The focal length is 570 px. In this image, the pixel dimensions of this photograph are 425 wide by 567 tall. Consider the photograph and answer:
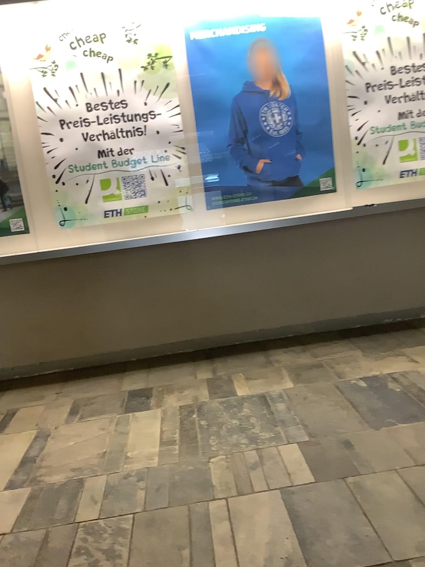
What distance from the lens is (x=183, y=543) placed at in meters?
1.69

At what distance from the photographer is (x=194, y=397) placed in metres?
2.88

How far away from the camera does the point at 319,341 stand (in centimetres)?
354

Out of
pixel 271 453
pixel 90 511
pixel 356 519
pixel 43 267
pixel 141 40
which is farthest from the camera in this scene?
pixel 43 267

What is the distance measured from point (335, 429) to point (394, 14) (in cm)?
256

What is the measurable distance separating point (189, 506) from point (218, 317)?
1.88 m

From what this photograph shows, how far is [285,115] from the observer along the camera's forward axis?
3.47 metres

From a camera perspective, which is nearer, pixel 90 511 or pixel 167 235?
pixel 90 511

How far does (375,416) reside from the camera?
236 centimetres

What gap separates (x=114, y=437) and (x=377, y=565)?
134cm

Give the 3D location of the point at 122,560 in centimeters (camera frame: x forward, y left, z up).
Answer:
(166, 26, -80)

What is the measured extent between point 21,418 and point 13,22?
2.22 m

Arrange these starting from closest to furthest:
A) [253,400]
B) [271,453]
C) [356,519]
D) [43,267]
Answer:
[356,519]
[271,453]
[253,400]
[43,267]

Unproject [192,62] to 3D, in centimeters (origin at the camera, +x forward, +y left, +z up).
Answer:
(337, 12, 132)

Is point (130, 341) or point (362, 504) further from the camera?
point (130, 341)

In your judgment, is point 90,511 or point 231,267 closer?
point 90,511

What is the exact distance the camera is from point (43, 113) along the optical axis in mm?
3354

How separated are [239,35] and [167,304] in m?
1.70

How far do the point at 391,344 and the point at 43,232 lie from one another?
2.18 m

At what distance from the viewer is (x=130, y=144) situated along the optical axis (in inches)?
135

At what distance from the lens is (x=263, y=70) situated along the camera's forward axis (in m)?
3.41

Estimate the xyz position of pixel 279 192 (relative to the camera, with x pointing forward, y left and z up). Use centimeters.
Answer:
(354, -42, 57)

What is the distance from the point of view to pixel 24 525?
191cm
